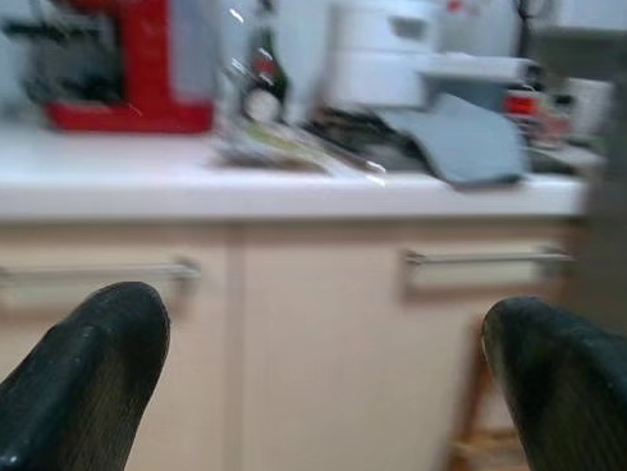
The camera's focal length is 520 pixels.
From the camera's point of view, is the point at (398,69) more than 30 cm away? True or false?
True
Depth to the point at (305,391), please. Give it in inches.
23.1 in
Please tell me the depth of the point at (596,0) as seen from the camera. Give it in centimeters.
99.8 cm
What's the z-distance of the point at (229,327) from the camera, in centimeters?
54.1 cm
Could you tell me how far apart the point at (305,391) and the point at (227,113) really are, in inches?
20.2 in
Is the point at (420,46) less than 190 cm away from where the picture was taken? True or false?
True
